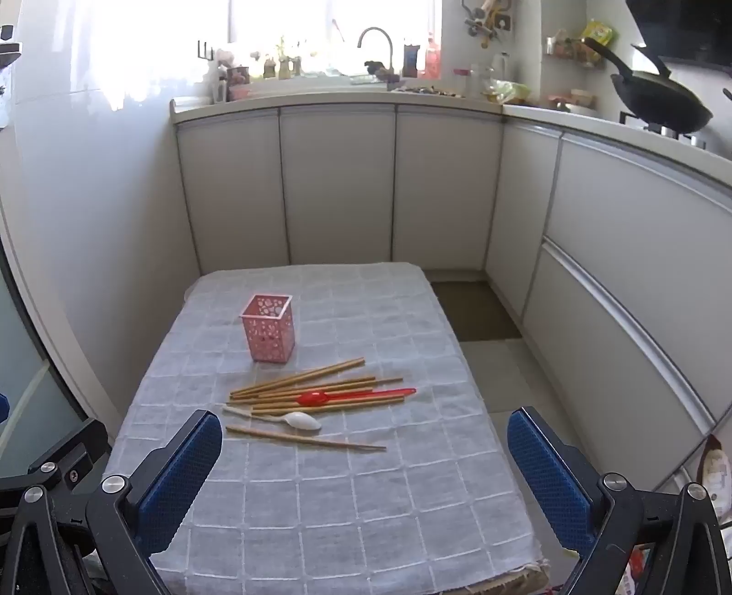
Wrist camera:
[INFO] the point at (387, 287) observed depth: 30.9 inches
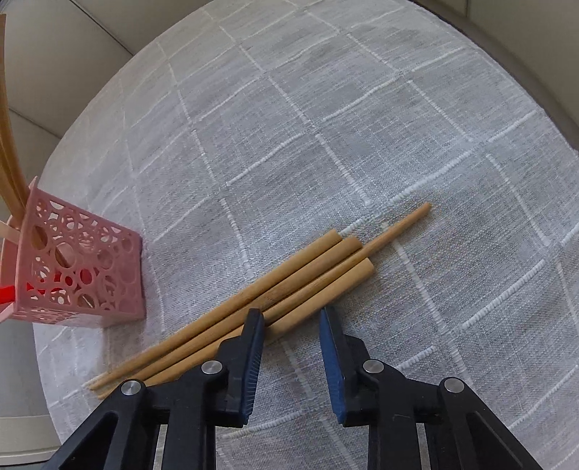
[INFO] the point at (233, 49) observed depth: 7.6 inches
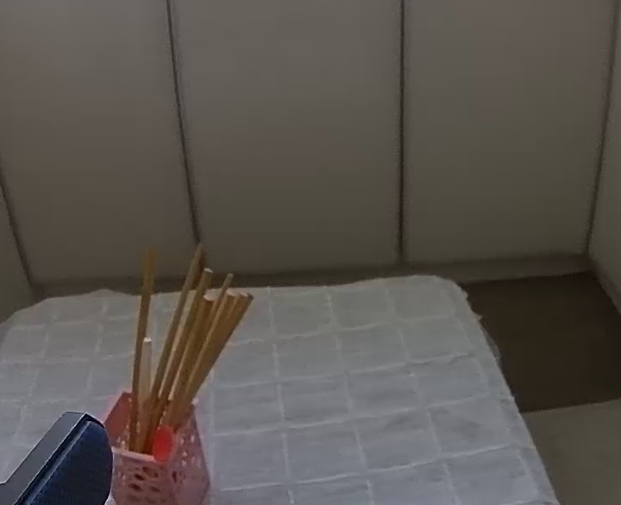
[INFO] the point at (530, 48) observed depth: 40.7 inches
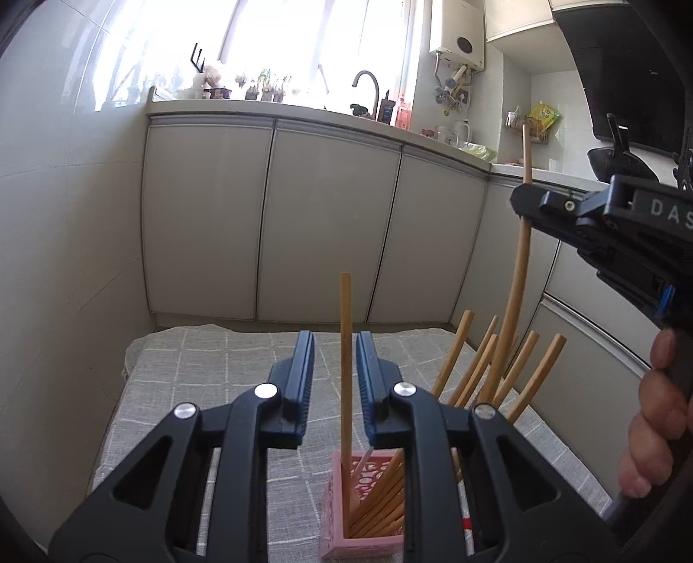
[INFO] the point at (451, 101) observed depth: 46.7 inches
